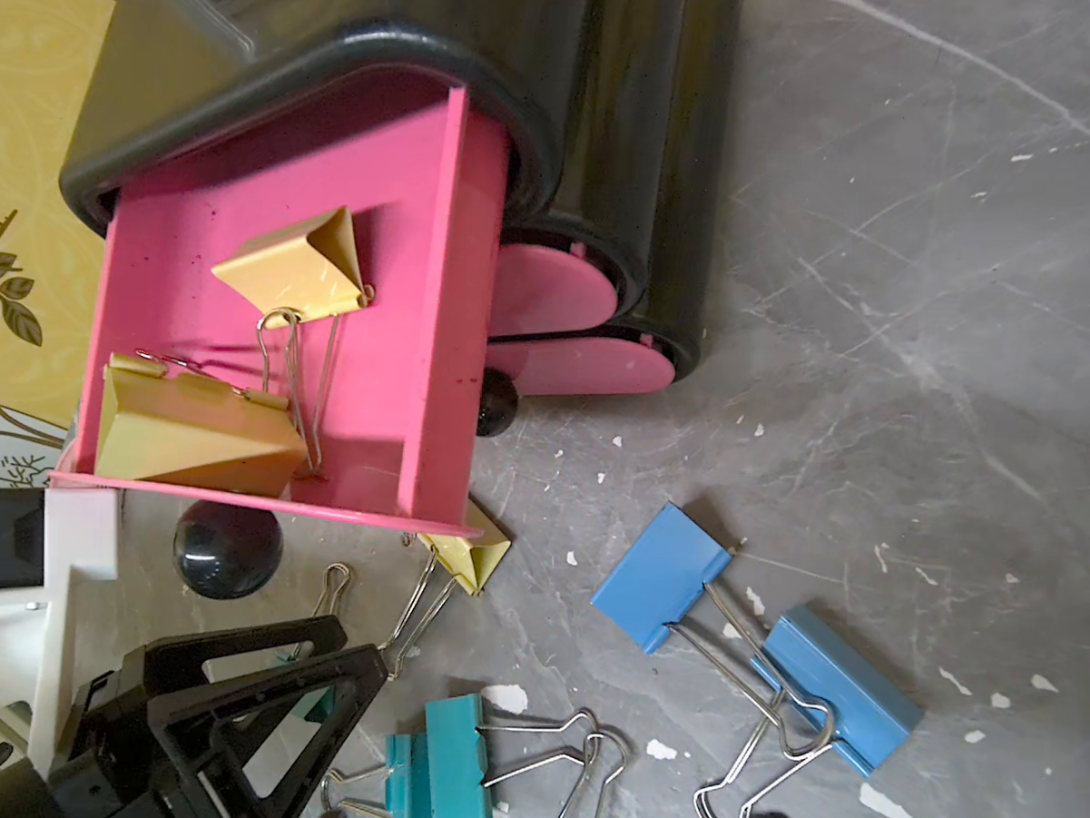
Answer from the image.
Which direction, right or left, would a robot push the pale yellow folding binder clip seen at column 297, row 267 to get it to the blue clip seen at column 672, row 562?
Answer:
right
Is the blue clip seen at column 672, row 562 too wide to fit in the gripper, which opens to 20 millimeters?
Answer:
yes
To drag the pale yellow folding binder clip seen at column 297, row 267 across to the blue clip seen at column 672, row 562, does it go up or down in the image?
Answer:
down
